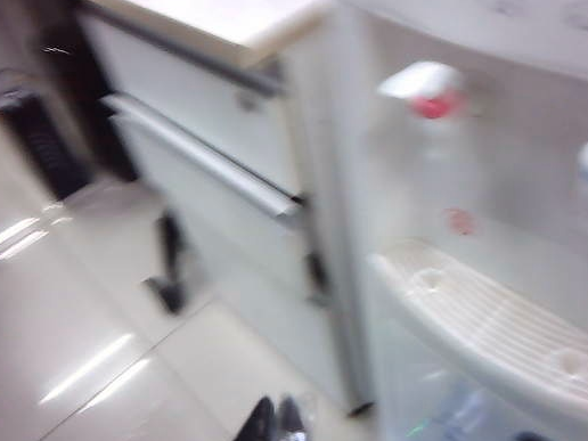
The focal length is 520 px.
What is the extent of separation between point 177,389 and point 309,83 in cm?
79.2

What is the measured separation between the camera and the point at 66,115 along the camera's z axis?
149.5cm

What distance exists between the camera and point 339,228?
24.78 inches

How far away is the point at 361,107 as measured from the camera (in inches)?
14.02

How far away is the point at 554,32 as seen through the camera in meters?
0.220

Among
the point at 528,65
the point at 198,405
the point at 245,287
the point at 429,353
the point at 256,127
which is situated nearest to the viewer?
the point at 528,65

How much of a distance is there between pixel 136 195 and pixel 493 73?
142.0 cm

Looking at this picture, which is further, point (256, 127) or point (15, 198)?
point (15, 198)

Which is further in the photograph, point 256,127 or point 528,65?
point 256,127

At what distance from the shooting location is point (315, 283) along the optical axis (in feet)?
2.204

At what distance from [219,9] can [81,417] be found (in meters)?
0.902

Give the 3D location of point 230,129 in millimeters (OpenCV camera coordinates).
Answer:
(-70, -101, 578)

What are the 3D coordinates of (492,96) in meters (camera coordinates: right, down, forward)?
(0.111, -0.069, 0.283)

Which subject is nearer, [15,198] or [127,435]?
[127,435]

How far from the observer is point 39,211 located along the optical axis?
1600 mm

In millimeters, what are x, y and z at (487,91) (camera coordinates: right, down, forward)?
(108, -72, 283)

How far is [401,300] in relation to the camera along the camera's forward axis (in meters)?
0.431

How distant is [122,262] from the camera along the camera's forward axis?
1376mm

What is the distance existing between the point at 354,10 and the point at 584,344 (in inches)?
10.84

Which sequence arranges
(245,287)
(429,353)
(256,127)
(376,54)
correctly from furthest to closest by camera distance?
(245,287)
(256,127)
(429,353)
(376,54)

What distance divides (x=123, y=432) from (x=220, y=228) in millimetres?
526

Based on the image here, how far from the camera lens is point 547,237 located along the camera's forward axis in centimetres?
33.8

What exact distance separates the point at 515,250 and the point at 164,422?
0.861 m
